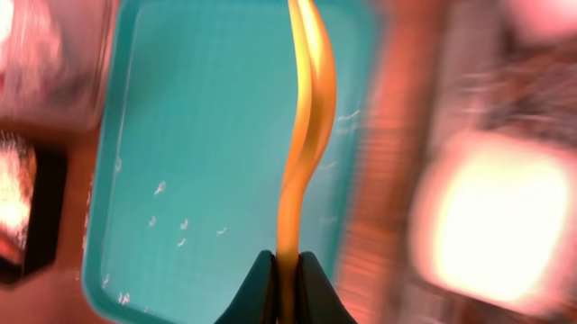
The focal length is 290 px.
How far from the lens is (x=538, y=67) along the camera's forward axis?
0.799ft

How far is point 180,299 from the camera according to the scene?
0.344m

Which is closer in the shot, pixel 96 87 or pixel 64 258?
pixel 96 87

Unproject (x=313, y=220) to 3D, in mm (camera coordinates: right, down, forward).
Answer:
(28, 61, 303)

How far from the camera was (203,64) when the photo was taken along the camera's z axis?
1.083 ft

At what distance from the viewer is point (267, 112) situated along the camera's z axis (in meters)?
0.313

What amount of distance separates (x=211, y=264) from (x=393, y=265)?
0.197 meters

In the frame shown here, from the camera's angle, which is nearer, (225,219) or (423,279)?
(423,279)

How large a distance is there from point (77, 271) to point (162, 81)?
0.914 feet

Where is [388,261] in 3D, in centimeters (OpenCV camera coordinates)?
(10.1, 9.9, 28.7)

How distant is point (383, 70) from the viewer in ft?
0.935

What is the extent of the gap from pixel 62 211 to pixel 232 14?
338 millimetres

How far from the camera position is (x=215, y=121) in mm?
328

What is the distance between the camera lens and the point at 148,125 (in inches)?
13.74

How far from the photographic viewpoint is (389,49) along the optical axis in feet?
0.930

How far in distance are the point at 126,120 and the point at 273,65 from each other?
195 mm

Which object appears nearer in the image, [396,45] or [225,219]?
[396,45]
